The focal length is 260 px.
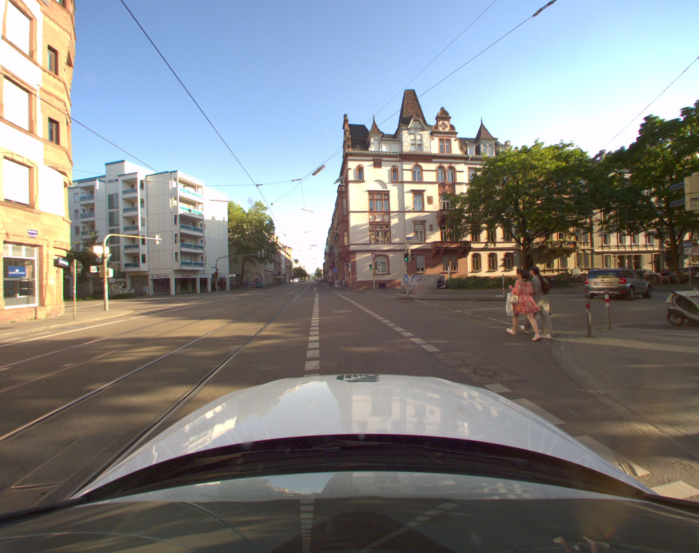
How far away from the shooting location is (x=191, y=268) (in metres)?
40.5

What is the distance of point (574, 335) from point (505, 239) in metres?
36.6

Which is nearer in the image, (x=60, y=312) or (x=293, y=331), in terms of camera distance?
(x=293, y=331)

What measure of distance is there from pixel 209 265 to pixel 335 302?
38709 millimetres

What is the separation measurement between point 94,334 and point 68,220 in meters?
9.97

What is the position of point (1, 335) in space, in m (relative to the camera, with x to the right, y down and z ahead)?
(-11.82, 1.99, 8.77)

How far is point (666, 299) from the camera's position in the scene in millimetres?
7463

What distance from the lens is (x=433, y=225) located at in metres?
34.1

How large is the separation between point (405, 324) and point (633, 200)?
86.9 ft

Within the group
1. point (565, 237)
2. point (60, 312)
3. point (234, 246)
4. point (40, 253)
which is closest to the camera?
point (40, 253)

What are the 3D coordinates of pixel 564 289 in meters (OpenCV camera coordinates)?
(17.15, 1.20, 21.37)

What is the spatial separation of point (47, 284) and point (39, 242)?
6.67 feet

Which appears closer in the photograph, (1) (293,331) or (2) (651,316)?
(1) (293,331)

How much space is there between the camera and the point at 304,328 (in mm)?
7999

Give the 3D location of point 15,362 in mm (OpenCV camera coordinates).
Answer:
(-7007, 1783, 5409)

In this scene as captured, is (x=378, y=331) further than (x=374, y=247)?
No

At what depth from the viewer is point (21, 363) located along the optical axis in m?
5.61

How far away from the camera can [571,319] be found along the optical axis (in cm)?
860

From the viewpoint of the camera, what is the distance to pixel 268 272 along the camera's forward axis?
7257 cm

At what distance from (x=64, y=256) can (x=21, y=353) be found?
36.7 feet

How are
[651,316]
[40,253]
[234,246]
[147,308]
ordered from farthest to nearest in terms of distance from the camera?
1. [234,246]
2. [147,308]
3. [40,253]
4. [651,316]

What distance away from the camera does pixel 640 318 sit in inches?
332

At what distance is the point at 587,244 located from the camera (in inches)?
1470
